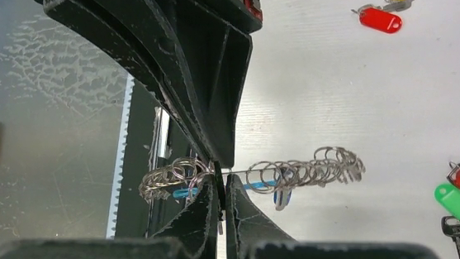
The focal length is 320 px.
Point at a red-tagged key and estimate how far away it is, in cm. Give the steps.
Pixel: (386, 22)
Endpoints: (360, 13), (400, 27)
Span in pixels = sqrt((400 - 360)**2 + (27 - 13)**2) = 42 px
True span ~ 4.8 cm
Depth = focal length * true span / span in pixels = 320 * 4.8 / 42 = 36.6 cm
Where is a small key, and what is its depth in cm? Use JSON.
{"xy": [456, 230], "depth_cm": 31.6}
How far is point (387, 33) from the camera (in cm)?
37.8
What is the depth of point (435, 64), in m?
0.35
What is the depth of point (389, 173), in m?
0.35
